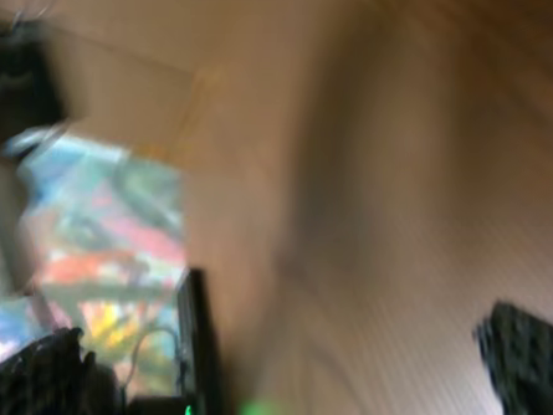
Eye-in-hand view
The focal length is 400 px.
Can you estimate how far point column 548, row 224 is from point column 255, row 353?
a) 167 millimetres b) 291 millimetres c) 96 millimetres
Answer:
b
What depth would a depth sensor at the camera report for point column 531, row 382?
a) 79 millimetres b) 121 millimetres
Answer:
a
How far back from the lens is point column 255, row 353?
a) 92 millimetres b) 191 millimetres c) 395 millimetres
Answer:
c
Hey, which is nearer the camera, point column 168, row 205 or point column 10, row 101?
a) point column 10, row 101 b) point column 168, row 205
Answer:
a
